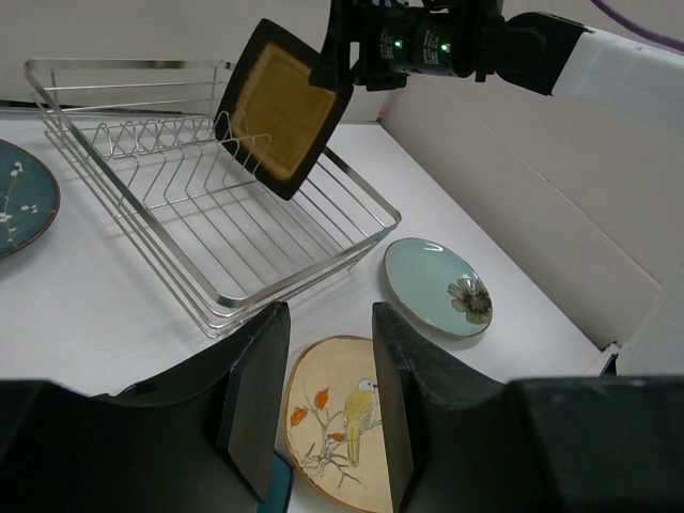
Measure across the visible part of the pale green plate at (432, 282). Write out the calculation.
Physical size: about 19.8 cm
Edges: (386, 250), (489, 325)
Apparent size = sqrt((489 - 386)^2 + (325 - 250)^2) = 127 px
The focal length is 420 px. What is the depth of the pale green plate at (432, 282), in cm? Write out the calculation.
Distance = focal length * physical size / apparent size = 420 * 19.8 / 127 = 65.5 cm
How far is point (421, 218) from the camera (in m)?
0.815
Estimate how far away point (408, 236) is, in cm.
75.4
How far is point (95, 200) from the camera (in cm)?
51.7
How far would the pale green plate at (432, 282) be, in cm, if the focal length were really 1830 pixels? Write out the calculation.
Distance = focal length * physical size / apparent size = 1830 * 19.8 / 127 = 285.3 cm
